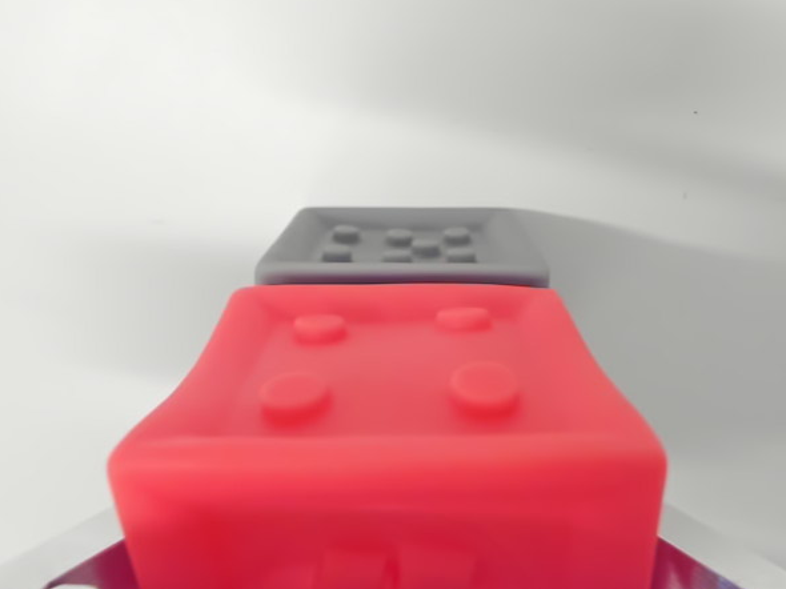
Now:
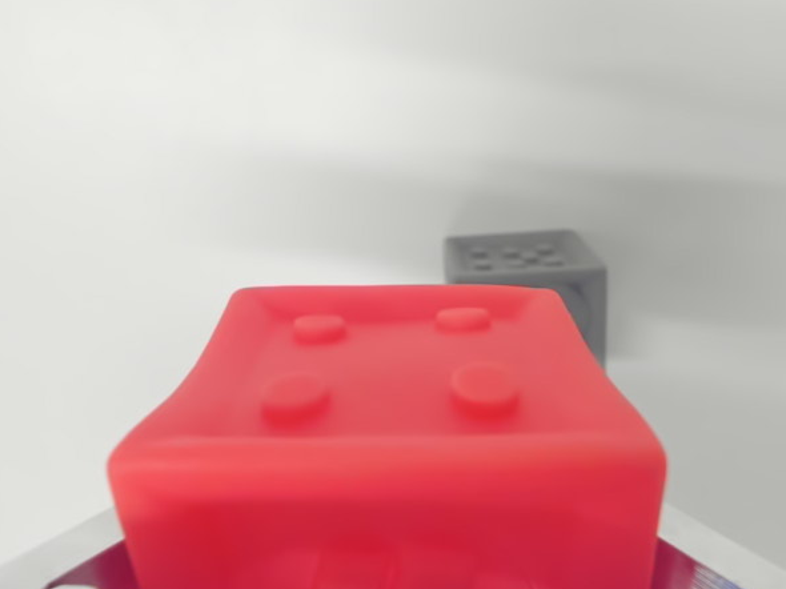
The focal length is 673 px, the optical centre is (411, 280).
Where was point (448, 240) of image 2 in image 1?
[304, 212]
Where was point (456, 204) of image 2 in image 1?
[320, 153]
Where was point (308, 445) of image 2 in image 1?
on the gripper
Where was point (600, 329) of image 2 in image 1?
hidden
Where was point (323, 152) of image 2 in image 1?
[91, 46]
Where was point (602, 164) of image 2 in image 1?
[565, 101]
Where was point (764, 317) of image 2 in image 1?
out of view
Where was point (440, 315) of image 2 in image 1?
moved
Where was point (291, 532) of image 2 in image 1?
moved
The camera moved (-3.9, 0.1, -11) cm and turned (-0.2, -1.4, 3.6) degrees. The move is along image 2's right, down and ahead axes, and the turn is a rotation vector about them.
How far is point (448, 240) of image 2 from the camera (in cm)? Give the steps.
Same point in image 1: (304, 212)
Lens distortion: small
Corrected for the turn = (304, 212) rotated by (0.2, 1.4, -3.6) degrees = (317, 216)
Disparity in x = 317 - 448 = -131 px
Pixels from centre = 317 - 411 = -94 px
Depth = (focal length · move right - pixels from centre · move ahead) / disparity = (673 · (-3.9) - (-94) · (-11)) / (-131) = (-2624.7 - 1034) / (-131) = -3658.7 / (-131) = 27.9 cm
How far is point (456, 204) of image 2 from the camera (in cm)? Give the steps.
Same point in image 1: (320, 153)
Lens distortion: small
Corrected for the turn = (320, 153) rotated by (0.2, 1.4, -3.6) degrees = (329, 156)
Disparity in x = 329 - 456 = -127 px
Pixels from centre = 329 - 411 = -82 px
Depth = (focal length · move right - pixels from centre · move ahead) / disparity = (673 · (-3.9) - (-82) · (-11)) / (-127) = (-2624.7 - 902) / (-127) = -3526.7 / (-127) = 27.8 cm
